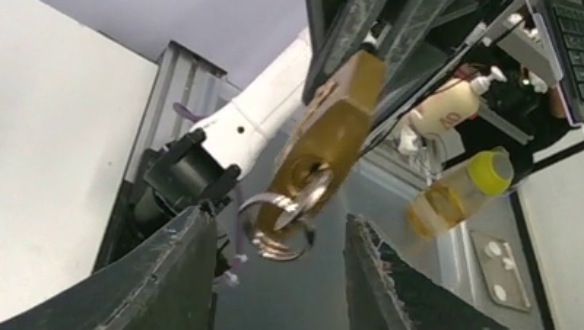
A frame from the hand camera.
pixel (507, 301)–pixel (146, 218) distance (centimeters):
217.5
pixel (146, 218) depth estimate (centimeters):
64.8
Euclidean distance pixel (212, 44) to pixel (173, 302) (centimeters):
81.7
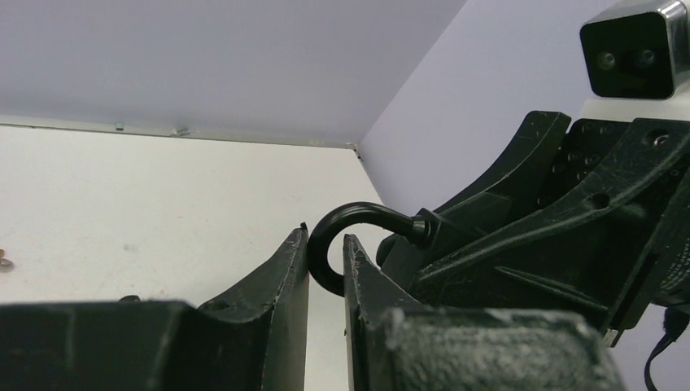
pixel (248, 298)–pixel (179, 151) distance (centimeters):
74.3
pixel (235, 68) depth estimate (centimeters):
72.0
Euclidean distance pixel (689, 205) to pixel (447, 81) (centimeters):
80.1
